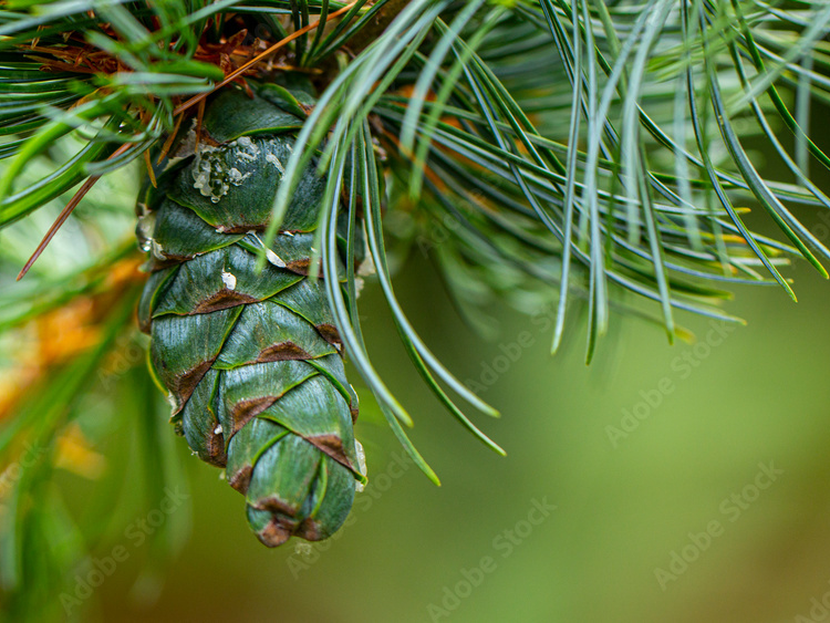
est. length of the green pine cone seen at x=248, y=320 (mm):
65
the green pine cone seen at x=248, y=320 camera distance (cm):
13
